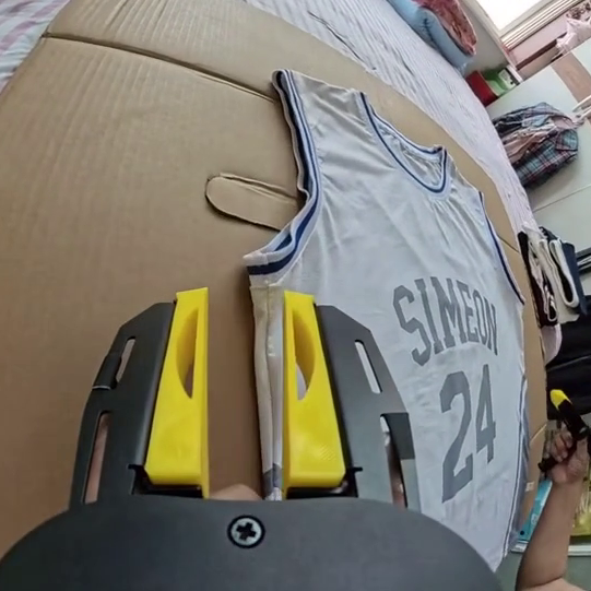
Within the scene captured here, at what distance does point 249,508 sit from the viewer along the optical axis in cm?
4.9

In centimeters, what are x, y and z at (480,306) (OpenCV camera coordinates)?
(28.2, 1.6, 43.1)

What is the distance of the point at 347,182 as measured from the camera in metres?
0.306

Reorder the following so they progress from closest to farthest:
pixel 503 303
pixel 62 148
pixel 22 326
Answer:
1. pixel 22 326
2. pixel 62 148
3. pixel 503 303

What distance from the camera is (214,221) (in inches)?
8.15

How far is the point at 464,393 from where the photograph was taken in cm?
34.3

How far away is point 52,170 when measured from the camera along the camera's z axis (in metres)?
0.146

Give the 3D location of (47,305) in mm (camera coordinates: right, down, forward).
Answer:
(-132, 5, 130)

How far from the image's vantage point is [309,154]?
0.901 ft

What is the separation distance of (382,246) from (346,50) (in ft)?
1.681

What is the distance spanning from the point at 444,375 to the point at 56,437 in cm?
35.3

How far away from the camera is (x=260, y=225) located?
229 millimetres

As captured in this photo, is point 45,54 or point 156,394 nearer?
point 156,394

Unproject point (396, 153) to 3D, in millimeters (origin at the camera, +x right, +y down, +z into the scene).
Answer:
(146, -195, 399)

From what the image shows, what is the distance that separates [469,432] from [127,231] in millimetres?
419

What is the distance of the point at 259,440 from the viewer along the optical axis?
0.181 meters

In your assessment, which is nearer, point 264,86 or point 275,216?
point 275,216

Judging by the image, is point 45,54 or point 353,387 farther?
point 45,54

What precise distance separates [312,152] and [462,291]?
27.8 centimetres

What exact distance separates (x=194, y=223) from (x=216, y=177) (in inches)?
1.85

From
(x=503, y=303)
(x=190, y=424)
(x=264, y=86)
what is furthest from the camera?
(x=503, y=303)

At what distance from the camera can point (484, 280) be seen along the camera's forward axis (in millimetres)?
472

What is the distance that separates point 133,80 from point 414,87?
2.567 feet
